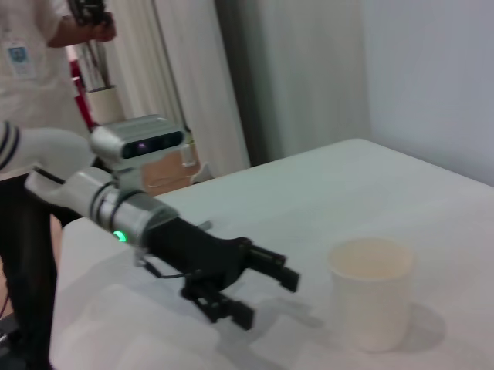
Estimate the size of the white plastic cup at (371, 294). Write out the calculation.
True size ≈ 10.4 cm
Edges: (371, 238), (371, 351)
Apparent size = 351 - 238 = 113 px
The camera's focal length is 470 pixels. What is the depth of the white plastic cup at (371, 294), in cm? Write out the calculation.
Distance from the camera = focal length * true size / apparent size = 470 * 10.4 / 113 = 43.3 cm
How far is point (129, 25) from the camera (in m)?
3.227
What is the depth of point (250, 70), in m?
1.760
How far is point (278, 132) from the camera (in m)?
1.668
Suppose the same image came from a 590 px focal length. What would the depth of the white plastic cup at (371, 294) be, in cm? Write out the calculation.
Distance from the camera = focal length * true size / apparent size = 590 * 10.4 / 113 = 54.3 cm
